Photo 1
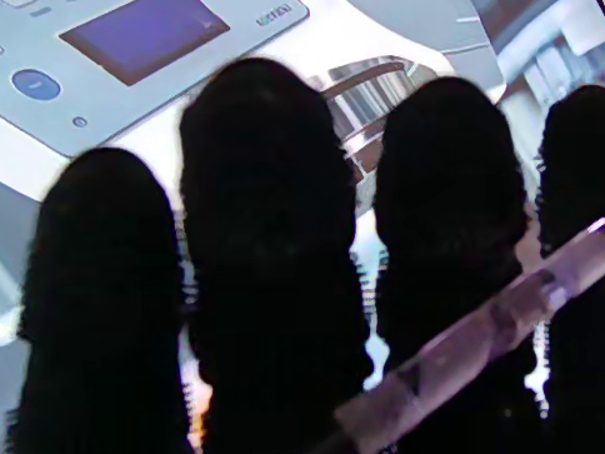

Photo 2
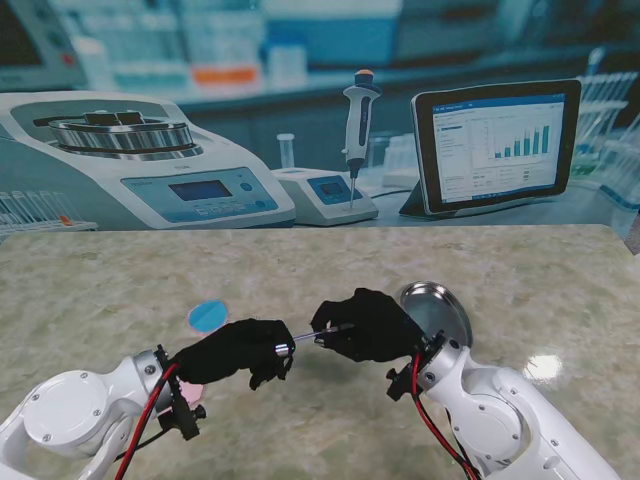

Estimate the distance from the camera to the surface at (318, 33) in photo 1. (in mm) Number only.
765
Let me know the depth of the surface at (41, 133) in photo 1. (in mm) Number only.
568
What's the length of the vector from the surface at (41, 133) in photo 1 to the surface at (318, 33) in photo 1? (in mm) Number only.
323
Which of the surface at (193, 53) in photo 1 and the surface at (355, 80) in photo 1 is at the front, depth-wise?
surface at (193, 53) in photo 1
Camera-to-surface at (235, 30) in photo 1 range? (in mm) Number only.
700
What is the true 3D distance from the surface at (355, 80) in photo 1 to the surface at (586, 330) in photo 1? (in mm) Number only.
701
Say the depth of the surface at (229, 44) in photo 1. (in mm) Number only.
691
